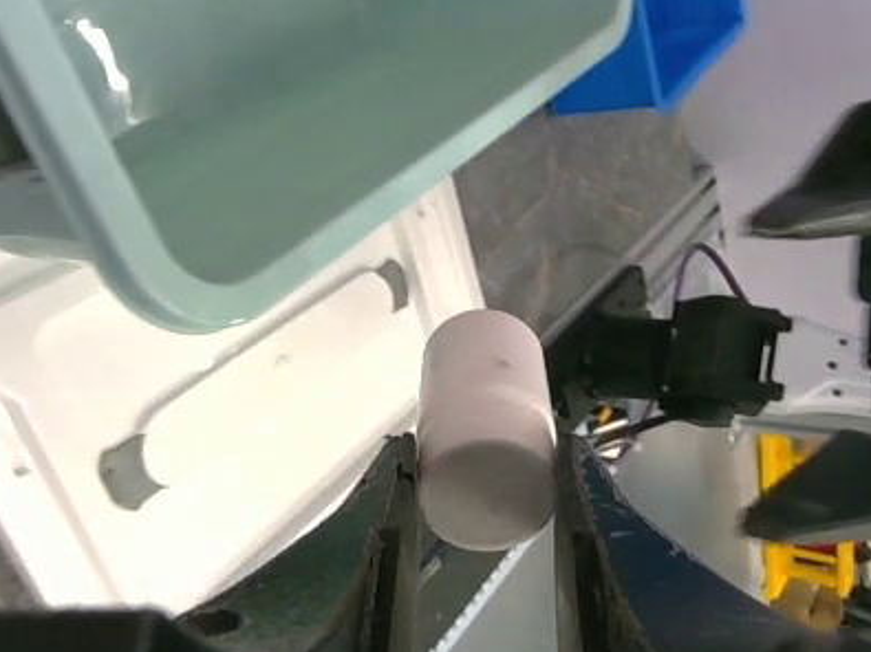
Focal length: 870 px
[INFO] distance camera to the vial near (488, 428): 5.5 in
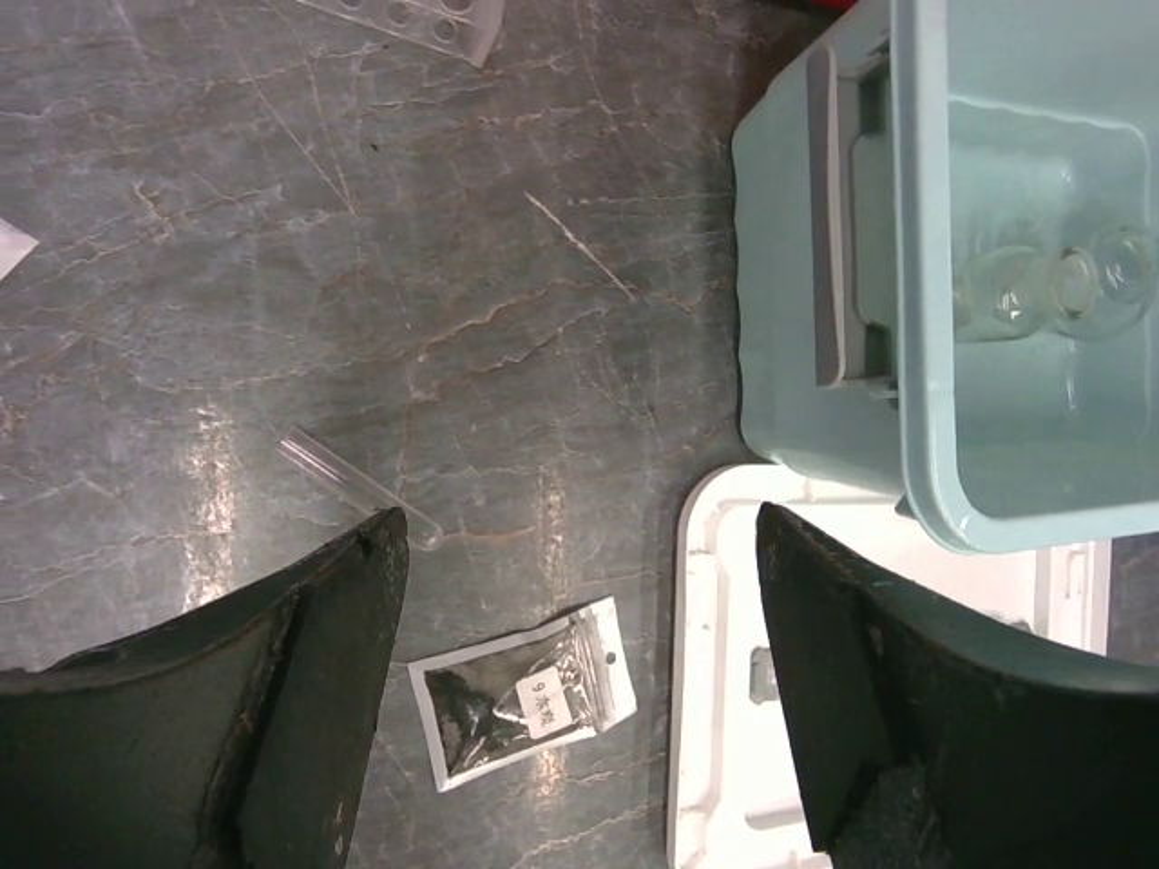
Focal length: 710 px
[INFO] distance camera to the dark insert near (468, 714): 12.2 in
